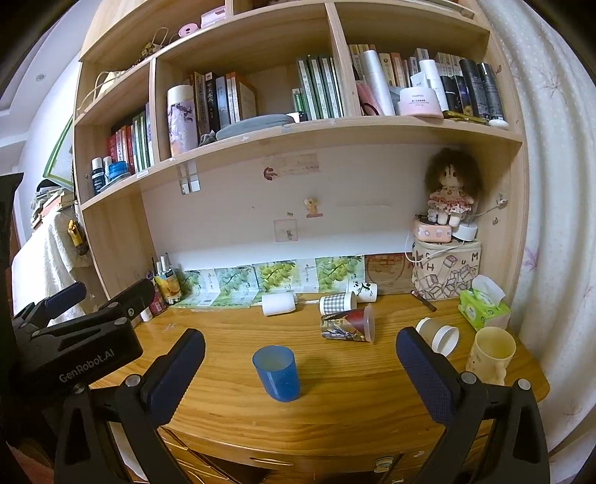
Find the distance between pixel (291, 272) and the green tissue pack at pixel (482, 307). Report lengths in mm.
578 mm.
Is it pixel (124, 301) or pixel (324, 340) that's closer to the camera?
Pixel (124, 301).
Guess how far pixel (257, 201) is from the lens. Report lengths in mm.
684 mm.
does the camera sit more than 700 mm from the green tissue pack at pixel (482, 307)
No.
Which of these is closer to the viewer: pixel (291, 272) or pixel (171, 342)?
Pixel (171, 342).
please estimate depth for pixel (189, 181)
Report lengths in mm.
678 mm.
